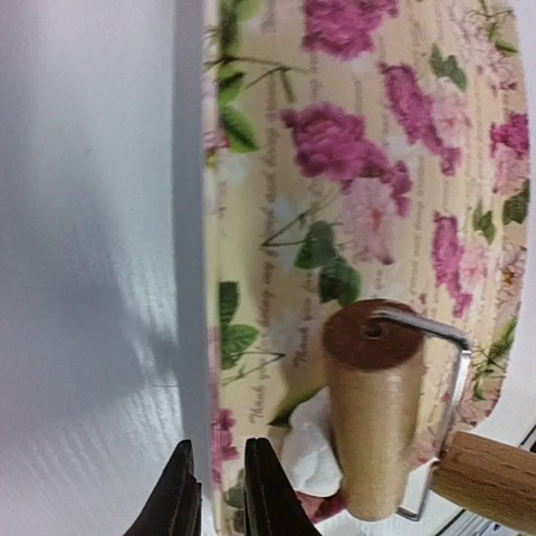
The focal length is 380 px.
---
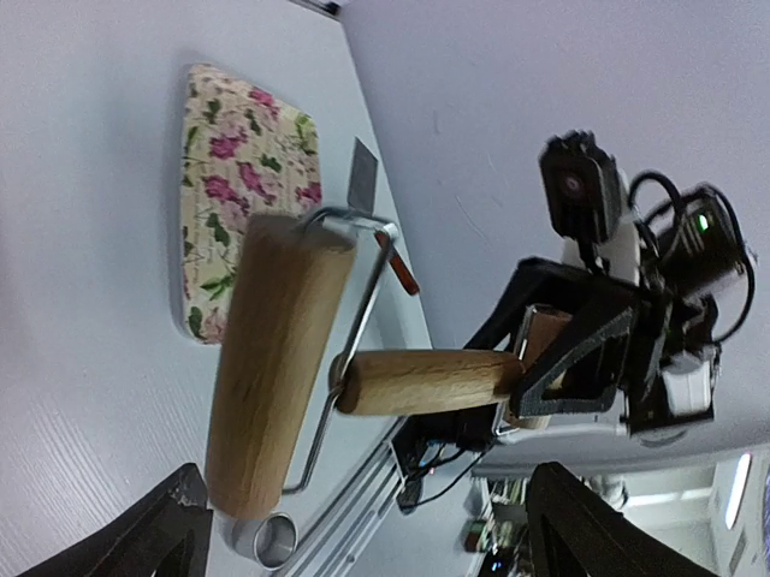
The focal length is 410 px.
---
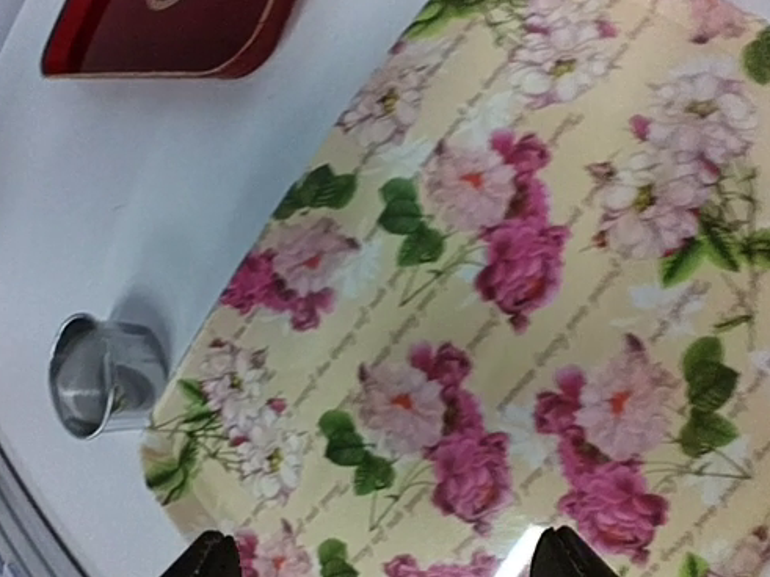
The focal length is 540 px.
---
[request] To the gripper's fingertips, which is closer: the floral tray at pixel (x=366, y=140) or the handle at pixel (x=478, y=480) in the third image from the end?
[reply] The handle
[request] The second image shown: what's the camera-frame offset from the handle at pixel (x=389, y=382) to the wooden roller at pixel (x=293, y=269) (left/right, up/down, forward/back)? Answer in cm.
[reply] Left by 2.5 cm; up by 3.7 cm; back by 3.8 cm
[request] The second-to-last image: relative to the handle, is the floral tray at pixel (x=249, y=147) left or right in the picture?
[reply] Left
